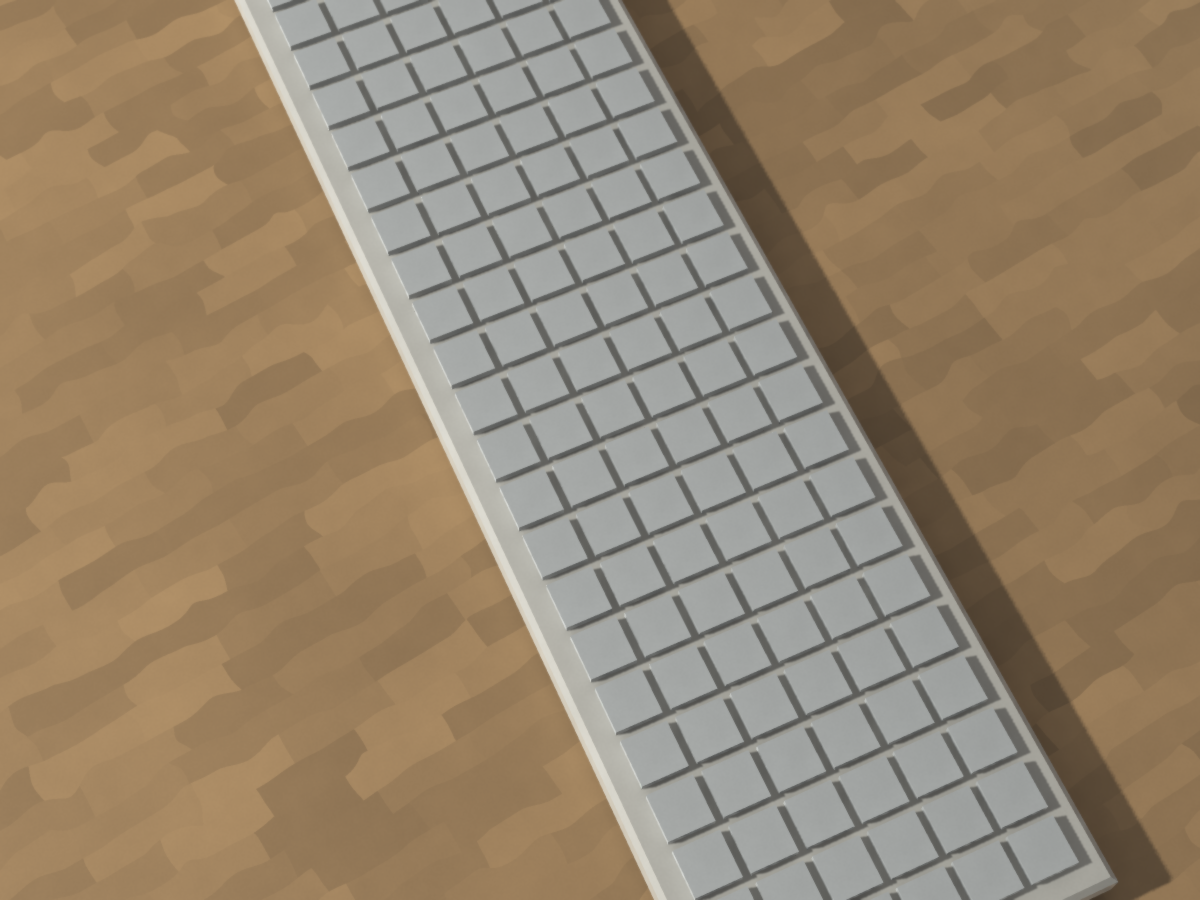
Determine the distance from the spot at column 753, row 399 to the keyboard at column 667, row 464.
[1] 38 mm
[2] 19 mm
[1] 38 mm
So how far is the spot at column 1025, row 554 from the spot at column 706, row 569?
[1] 228 mm
[2] 476 mm
[3] 109 mm
[3] 109 mm
Find the distance between the spot at column 706, row 569 and the camera.
[1] 672 mm
[2] 1016 mm
[1] 672 mm
distance the spot at column 862, row 561 and the spot at column 410, row 414
[1] 317 mm
[2] 163 mm
[2] 163 mm
What's the spatial distance between the spot at column 532, row 307 and the spot at column 95, row 604?
[1] 177 mm
[2] 373 mm
[1] 177 mm
